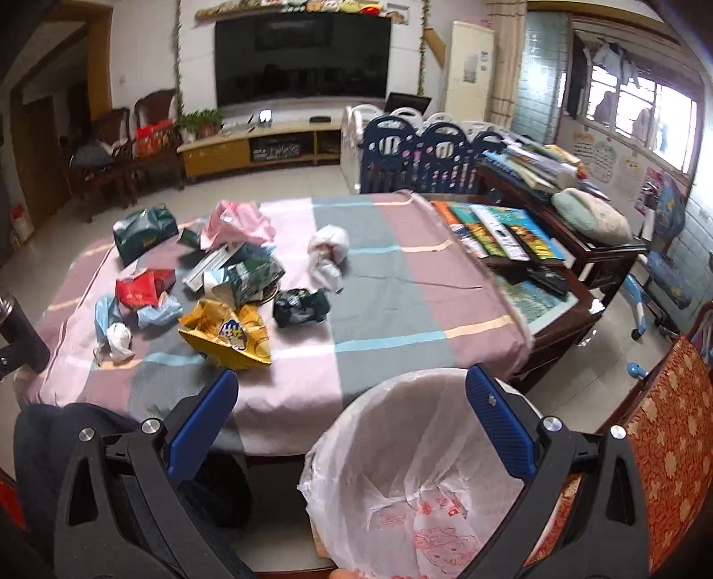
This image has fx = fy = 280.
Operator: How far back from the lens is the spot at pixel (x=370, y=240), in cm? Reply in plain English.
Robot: The camera is separated from the spot at pixel (x=370, y=240) by 53.5 cm.
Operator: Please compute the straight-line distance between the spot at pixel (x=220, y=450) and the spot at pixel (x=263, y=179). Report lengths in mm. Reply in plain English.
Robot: The real-world distance between the spot at pixel (x=220, y=450) and the spot at pixel (x=263, y=179) is approximately 2207 mm.
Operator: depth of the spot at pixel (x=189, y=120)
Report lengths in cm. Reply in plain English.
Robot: The depth of the spot at pixel (x=189, y=120) is 172.7 cm.
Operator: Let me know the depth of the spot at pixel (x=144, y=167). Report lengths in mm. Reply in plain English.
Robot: In camera coordinates, the spot at pixel (x=144, y=167) has a depth of 1719 mm.
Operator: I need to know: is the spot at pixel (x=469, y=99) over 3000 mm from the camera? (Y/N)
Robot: N
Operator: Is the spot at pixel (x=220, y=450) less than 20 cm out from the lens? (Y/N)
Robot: N
